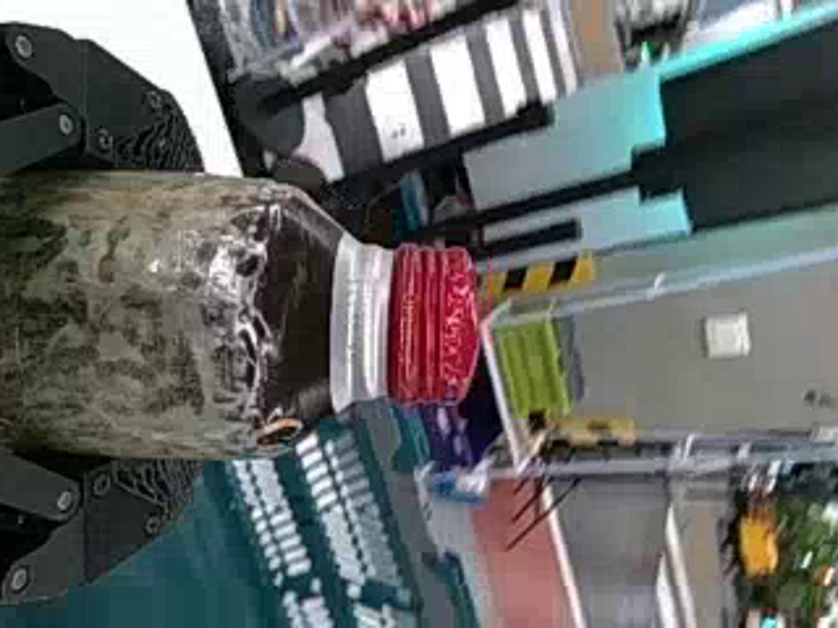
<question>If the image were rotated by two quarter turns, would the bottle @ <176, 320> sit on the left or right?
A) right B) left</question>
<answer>A) right</answer>
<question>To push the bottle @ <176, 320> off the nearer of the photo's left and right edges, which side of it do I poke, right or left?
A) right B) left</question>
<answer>A) right</answer>
